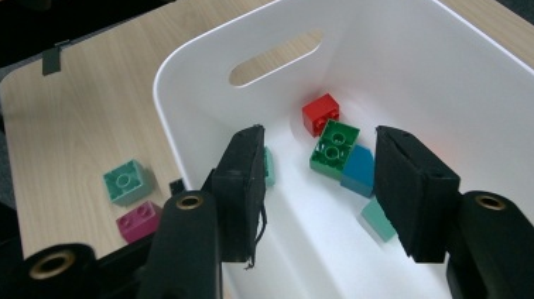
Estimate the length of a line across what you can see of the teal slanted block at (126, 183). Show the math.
Physical size ~ 3.7 cm
Opposite edges: (118, 166), (135, 201)
Size in pixels = sqrt((135 - 118)**2 + (201 - 166)**2) = 39 px
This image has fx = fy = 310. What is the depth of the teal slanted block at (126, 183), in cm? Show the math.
Depth = focal length * physical size / size in pixels = 310 * 3.7 / 39 = 29.4 cm
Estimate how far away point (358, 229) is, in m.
0.267
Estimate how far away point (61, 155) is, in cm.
32.7
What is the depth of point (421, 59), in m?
0.226
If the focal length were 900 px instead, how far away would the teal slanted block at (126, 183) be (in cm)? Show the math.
Depth = focal length * physical size / size in pixels = 900 * 3.7 / 39 = 85.4 cm
